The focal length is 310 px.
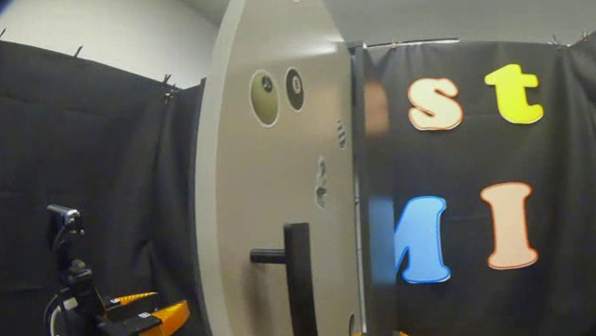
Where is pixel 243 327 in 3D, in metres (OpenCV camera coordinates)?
(-0.038, 0.102, 0.151)

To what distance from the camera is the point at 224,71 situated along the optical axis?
0.171 meters

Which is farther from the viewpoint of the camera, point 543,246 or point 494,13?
point 494,13

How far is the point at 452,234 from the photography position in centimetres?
79.5

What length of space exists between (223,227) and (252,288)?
0.051m

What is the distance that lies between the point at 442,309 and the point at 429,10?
1414mm

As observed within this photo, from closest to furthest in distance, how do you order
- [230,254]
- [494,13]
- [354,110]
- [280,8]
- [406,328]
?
1. [230,254]
2. [280,8]
3. [354,110]
4. [406,328]
5. [494,13]

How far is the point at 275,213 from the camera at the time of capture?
222 mm

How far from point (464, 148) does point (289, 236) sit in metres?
0.894

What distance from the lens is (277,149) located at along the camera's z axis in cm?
23.8

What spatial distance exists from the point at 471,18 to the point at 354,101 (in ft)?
3.464

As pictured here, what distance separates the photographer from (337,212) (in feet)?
1.328

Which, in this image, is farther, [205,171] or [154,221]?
[154,221]

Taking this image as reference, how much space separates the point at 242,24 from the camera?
7.22 inches

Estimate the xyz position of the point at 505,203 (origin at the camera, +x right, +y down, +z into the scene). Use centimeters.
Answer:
(62.5, 11.0, 74.0)

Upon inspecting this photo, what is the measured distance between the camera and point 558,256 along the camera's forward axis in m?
0.587

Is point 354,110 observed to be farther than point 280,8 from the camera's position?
Yes

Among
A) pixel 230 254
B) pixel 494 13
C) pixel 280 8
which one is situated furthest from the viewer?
pixel 494 13

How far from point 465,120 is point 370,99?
1.751 feet

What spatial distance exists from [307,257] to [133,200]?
113.9cm

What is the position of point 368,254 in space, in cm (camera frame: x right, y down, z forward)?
(11.7, 16.7, 47.5)

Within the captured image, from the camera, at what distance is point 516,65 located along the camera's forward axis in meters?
0.854

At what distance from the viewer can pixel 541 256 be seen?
2.049 feet
